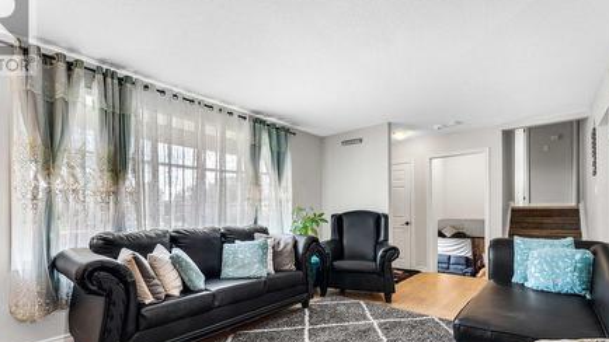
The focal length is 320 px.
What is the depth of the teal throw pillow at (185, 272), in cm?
262.5
